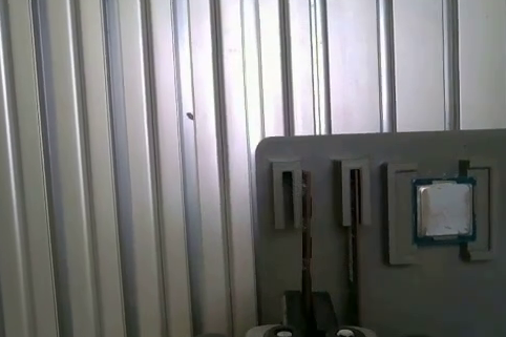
how wide would u say the square silver chip near (x=444, y=202) is
(A) 11 mm
(B) 19 mm
(C) 32 mm
(D) 55 mm

(C) 32 mm

How far off is the square silver chip near (x=444, y=202) from whoever took this picture?
(A) 231 mm
(B) 110 mm

(A) 231 mm

